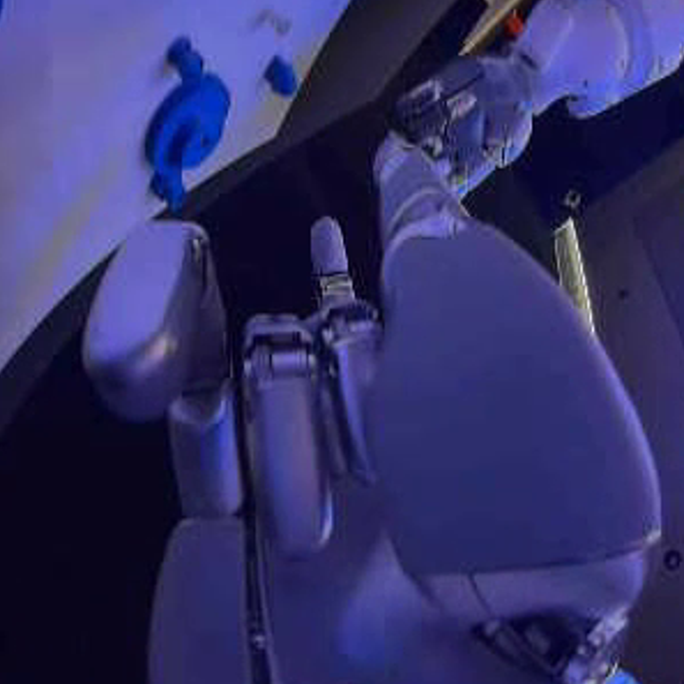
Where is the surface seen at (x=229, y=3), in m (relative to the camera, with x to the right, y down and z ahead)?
(-0.068, -0.134, 0.119)

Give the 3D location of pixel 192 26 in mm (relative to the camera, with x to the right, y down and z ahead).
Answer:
(-82, -117, 114)

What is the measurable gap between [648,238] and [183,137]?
2.62m

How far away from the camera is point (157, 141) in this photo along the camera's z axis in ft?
0.49

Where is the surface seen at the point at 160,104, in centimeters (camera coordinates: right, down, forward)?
(-10.7, -9.8, 14.1)

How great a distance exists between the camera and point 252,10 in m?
0.14

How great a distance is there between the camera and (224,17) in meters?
0.12

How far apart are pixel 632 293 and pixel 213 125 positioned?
237.3 centimetres

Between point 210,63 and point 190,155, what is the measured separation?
0.05m

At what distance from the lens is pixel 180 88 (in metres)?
0.14

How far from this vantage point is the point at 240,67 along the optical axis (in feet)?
0.57

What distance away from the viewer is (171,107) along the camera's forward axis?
141mm

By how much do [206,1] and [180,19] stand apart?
0.01 meters

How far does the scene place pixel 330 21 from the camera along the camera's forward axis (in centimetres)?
20.9

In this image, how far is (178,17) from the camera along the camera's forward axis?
0.10 meters

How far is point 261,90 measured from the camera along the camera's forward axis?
221 millimetres
